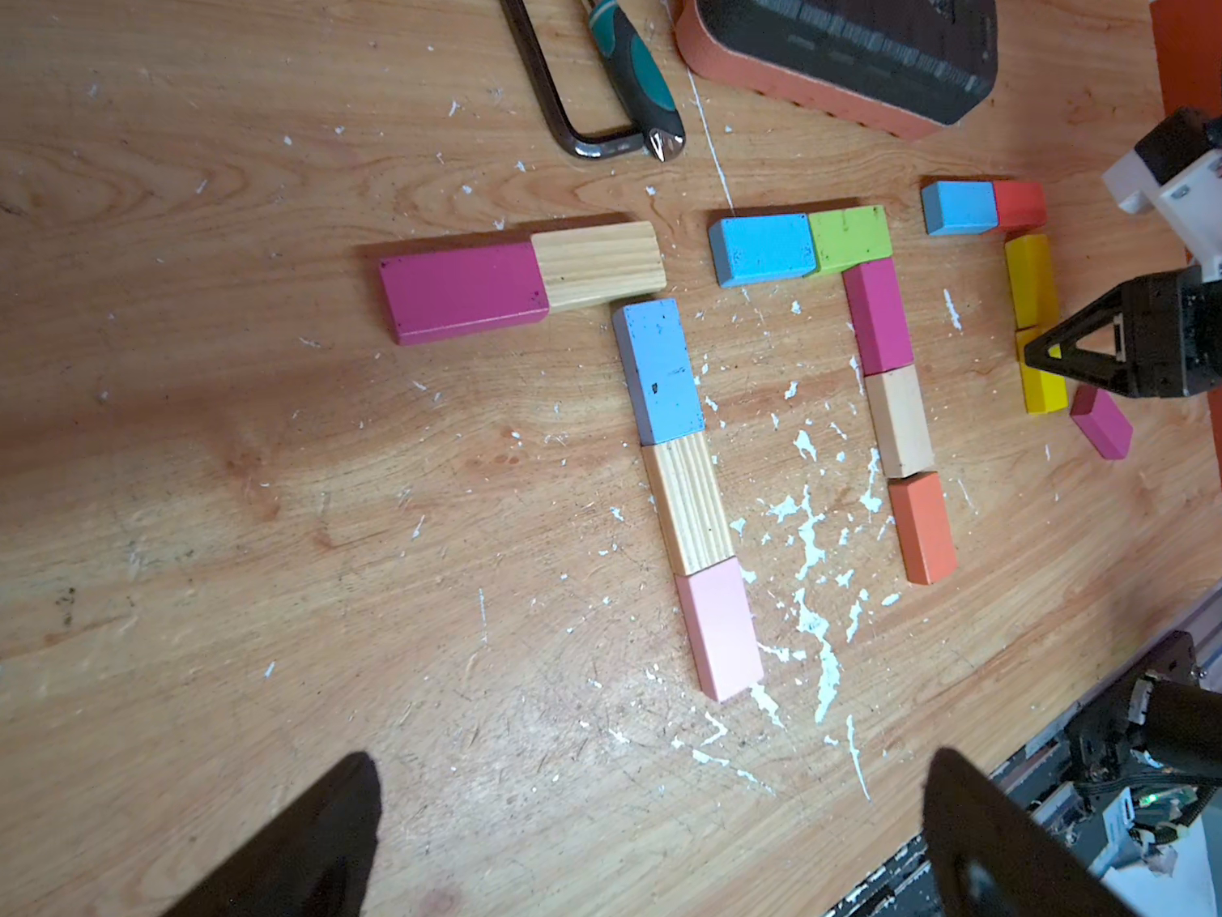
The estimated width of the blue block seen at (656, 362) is 3.2 cm.
